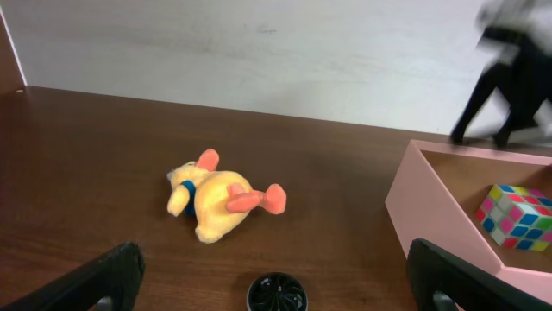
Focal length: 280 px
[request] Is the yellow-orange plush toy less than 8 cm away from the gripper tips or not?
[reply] No.
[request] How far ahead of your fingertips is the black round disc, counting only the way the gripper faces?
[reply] About 9.2 cm.
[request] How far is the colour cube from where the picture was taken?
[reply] About 32.8 cm.
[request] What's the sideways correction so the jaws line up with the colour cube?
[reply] Right 28.4 cm.
